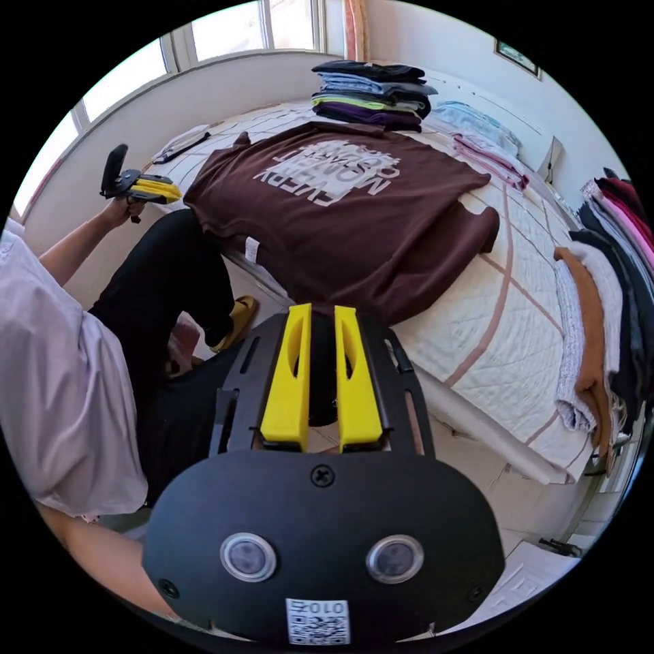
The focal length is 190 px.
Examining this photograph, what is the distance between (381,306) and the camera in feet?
0.678

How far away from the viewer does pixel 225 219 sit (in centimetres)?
27.7

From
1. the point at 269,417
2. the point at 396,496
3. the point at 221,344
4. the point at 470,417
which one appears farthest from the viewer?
the point at 221,344

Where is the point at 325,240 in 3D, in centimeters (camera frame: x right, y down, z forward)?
(-0.3, -11.5, 22.0)

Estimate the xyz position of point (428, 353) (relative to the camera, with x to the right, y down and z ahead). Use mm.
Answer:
(117, 22, 205)

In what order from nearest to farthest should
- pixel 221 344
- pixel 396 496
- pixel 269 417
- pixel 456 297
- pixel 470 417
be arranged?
pixel 396 496
pixel 269 417
pixel 456 297
pixel 470 417
pixel 221 344

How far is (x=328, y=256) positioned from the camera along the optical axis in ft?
0.733

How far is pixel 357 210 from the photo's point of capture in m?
0.221

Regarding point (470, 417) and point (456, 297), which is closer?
point (456, 297)

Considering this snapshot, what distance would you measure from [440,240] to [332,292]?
0.158 metres

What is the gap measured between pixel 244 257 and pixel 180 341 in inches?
14.85

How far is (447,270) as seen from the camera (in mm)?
181

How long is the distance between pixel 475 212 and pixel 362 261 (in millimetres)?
248

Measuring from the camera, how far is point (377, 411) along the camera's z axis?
68 mm

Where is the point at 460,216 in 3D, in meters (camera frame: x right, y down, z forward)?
(0.204, -0.182, 0.220)

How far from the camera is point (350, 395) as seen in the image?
73mm

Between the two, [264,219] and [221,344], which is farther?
[221,344]

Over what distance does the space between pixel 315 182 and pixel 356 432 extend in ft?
1.064

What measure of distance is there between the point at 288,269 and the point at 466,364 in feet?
0.849

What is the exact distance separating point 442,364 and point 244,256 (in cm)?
34.5

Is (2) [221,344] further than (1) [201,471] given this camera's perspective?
Yes

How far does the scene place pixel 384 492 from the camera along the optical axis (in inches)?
1.61

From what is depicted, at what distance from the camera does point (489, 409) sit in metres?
0.179
